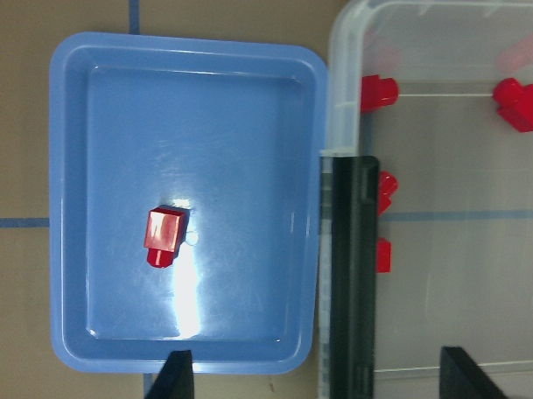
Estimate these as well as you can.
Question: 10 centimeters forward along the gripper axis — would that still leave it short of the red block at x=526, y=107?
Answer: yes

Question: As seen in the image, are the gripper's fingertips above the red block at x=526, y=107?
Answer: no

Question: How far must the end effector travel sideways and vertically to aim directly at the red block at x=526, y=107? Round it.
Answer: right 23 centimeters, up 13 centimeters

